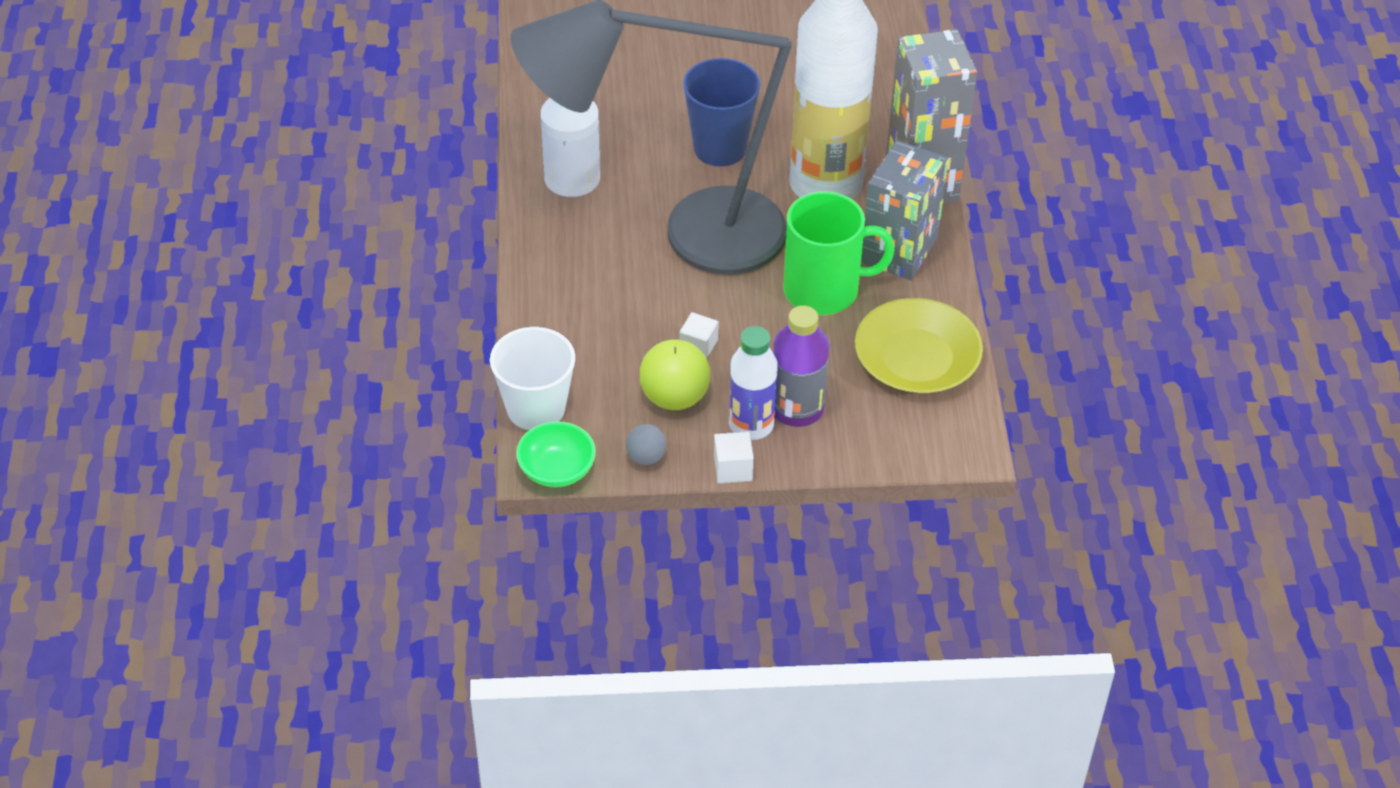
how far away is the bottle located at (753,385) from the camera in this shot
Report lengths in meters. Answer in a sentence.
I'd say 2.29 m.
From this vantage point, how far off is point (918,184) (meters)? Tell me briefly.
Depth: 2.43 m.
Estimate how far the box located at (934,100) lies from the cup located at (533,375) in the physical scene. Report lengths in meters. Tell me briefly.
Around 0.55 m.
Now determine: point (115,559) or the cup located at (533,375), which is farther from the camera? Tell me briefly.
Farther: point (115,559)
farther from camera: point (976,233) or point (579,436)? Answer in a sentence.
I'd go with point (976,233).
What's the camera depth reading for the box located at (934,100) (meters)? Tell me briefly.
Roughly 2.46 m.
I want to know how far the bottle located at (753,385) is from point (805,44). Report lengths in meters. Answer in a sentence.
I'd say 0.41 m.
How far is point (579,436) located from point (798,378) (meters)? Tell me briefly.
~0.24 m
